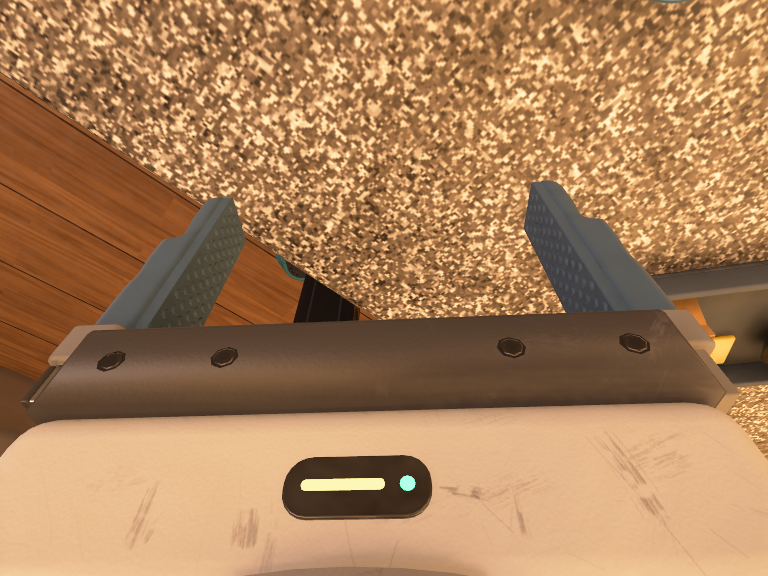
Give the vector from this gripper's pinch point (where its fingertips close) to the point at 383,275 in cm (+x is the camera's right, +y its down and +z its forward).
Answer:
(0.0, 1.6, 26.9)

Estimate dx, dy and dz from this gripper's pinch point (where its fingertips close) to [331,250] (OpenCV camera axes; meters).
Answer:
(-0.051, -0.008, 0.251)

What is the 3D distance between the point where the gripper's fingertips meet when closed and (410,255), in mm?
255

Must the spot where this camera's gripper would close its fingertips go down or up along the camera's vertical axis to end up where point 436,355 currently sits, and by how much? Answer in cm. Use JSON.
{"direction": "down", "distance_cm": 4.1}

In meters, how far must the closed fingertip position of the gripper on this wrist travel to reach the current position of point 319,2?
0.21

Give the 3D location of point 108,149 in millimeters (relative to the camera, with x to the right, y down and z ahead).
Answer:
(-942, -474, 1422)

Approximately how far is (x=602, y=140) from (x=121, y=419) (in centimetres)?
38.0

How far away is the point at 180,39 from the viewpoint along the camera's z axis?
300 mm

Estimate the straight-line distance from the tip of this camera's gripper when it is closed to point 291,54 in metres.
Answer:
0.21

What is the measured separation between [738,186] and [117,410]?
47.5 centimetres

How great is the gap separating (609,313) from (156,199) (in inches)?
68.47

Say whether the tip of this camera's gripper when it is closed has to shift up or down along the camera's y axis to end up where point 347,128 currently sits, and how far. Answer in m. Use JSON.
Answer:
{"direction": "up", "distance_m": 0.100}

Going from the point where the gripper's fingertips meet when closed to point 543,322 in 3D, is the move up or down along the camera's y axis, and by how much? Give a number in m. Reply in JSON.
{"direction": "down", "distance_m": 0.036}

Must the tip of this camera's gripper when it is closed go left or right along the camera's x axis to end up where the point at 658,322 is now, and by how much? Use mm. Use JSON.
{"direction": "right", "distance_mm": 50}

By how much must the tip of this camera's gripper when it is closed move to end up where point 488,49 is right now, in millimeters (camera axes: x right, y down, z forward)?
(77, -144, 140)

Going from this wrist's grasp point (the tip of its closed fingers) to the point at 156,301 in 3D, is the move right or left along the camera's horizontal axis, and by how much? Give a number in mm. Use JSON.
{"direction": "left", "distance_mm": 59}

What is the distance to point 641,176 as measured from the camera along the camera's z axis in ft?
1.18

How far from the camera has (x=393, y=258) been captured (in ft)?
1.37

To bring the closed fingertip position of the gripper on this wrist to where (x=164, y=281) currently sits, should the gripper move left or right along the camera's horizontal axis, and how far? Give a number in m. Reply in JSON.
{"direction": "left", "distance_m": 0.060}

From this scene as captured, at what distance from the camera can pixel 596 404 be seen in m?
0.06
